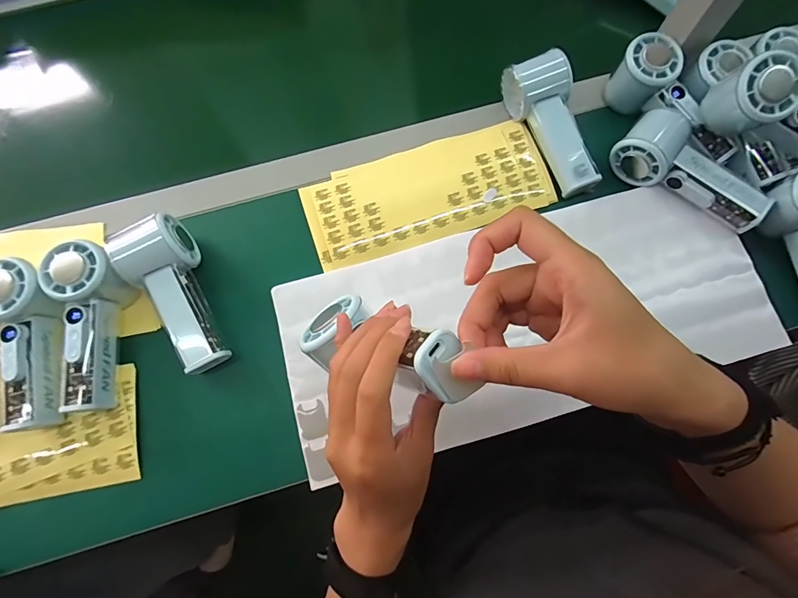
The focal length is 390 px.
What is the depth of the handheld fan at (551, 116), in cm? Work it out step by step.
Edges: (526, 60), (581, 191)
True size ≈ 15.5 cm
Size in pixels = √((581 - 526)² + (191 - 60)²) = 142 px
Distance from the camera = focal length · true size / size in pixels = 390 · 15.5 / 142 = 42.6 cm
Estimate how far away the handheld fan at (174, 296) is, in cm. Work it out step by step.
Edges: (138, 221), (212, 368)
True size ≈ 16.2 cm
Size in pixels = √((212 - 138)² + (368 - 221)²) = 165 px
Distance from the camera = focal length · true size / size in pixels = 390 · 16.2 / 165 = 38.3 cm
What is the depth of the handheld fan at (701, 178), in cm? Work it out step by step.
Edges: (641, 116), (756, 226)
True size ≈ 16.2 cm
Size in pixels = √((756 - 641)² + (226 - 116)²) = 159 px
Distance from the camera = focal length · true size / size in pixels = 390 · 16.2 / 159 = 39.7 cm
